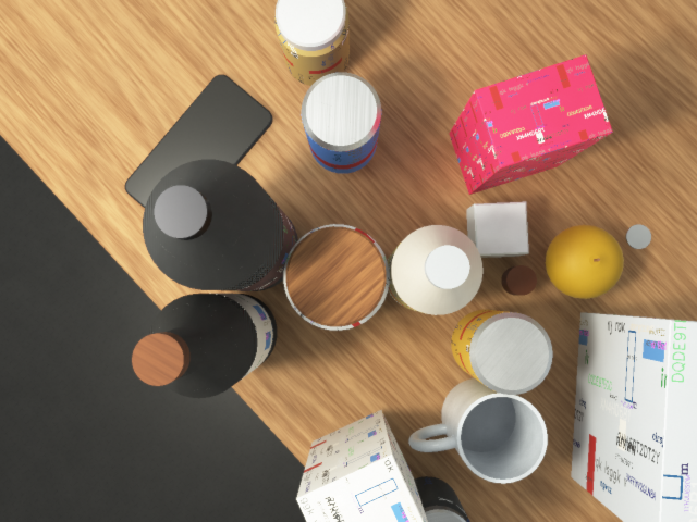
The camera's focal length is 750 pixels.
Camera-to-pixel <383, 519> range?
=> 51.6 centimeters
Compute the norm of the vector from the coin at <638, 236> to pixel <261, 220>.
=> 41.0 centimeters
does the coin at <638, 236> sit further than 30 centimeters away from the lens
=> yes
